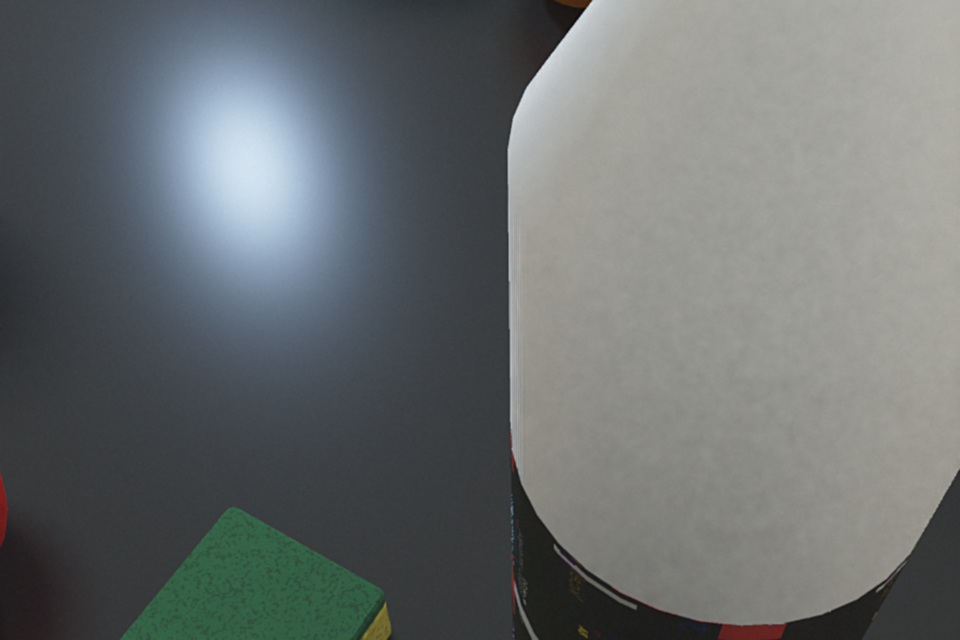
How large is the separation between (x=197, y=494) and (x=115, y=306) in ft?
0.326

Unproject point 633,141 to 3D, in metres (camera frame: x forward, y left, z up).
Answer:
(0.154, -0.020, 0.024)

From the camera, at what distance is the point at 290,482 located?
16.32 inches

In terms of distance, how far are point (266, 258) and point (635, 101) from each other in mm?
347

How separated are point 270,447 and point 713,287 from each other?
0.297m

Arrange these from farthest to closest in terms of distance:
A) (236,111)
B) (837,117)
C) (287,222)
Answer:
(236,111)
(287,222)
(837,117)

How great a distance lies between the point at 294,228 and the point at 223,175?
0.158 ft

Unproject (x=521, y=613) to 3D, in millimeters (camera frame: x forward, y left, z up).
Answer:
(282, -10, -72)

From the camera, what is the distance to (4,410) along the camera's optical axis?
43.7cm

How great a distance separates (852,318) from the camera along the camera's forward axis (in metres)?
0.149

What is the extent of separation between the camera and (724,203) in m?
0.147

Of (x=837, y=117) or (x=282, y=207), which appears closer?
(x=837, y=117)

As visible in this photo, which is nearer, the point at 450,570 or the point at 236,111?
the point at 450,570

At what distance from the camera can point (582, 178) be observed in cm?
16.1

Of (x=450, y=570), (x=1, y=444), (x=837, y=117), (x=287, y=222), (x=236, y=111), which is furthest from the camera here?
(x=236, y=111)

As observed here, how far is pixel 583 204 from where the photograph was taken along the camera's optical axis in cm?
16.2

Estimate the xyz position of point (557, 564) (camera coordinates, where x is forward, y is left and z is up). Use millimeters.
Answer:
(232, -16, -49)

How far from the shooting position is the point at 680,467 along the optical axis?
6.99 inches

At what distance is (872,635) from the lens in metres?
0.373

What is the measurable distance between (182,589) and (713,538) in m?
0.218

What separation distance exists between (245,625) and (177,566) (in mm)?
56

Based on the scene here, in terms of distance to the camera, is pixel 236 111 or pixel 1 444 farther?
pixel 236 111

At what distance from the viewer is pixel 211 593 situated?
14.07 inches
